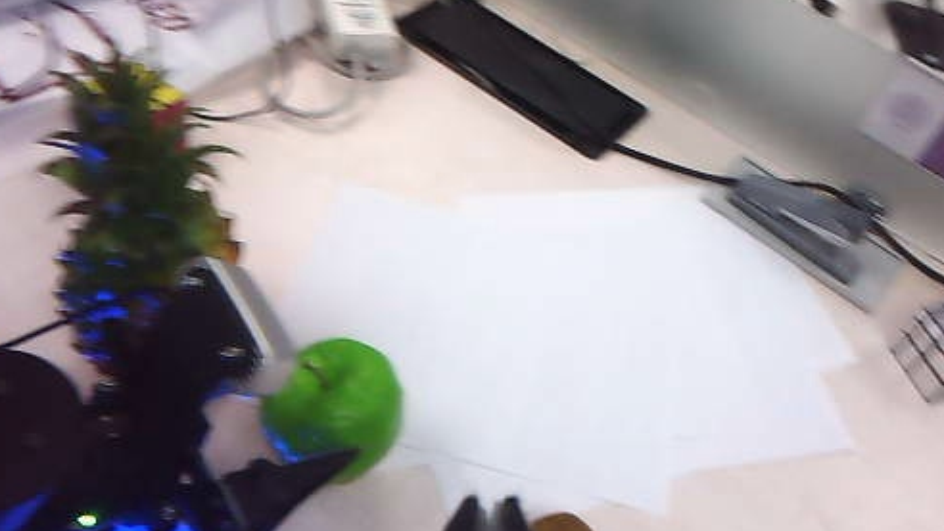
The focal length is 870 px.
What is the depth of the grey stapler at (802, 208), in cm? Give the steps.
Real size ≈ 16.8 cm
Endpoints: (744, 169), (895, 272)
Apparent size = √((895 - 744)² + (272 - 169)²) = 183 px
Depth = focal length × real size / apparent size = 870 × 16.8 / 183 = 79.9 cm
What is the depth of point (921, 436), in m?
0.688
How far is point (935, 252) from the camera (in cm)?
84.3
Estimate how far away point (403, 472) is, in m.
0.557
